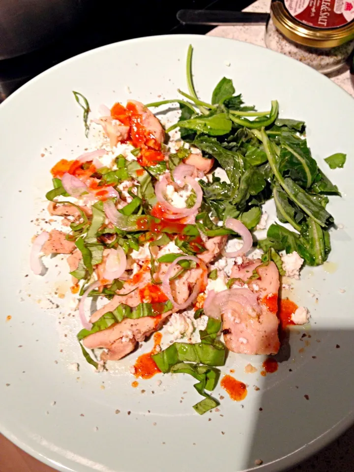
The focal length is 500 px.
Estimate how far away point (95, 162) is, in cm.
36.3
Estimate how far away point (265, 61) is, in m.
0.374
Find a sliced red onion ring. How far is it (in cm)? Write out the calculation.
Pixel: (195, 288)
Edge pixels: (173, 307), (194, 255)
Size in pixels = sqrt((194 - 173)**2 + (307 - 255)**2) = 56 px
Actual size ~ 3.6 cm
Distance from the camera = focal length * actual size / size in pixels = 500 * 3.6 / 56 = 32.1 cm
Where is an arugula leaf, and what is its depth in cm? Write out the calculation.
Pixel: (296, 189)
Edge pixels: (261, 130), (325, 225)
Size in pixels = sqrt((325 - 261)**2 + (225 - 130)**2) = 115 px
Actual size ~ 7.8 cm
Distance from the camera = focal length * actual size / size in pixels = 500 * 7.8 / 115 = 33.9 cm
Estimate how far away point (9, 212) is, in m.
0.355
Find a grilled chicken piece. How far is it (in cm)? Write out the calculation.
Pixel: (253, 322)
Edge pixels: (248, 353), (261, 261)
Size in pixels = sqrt((261 - 248)**2 + (353 - 261)**2) = 93 px
Actual size ~ 5.9 cm
Distance from the camera = focal length * actual size / size in pixels = 500 * 5.9 / 93 = 31.7 cm
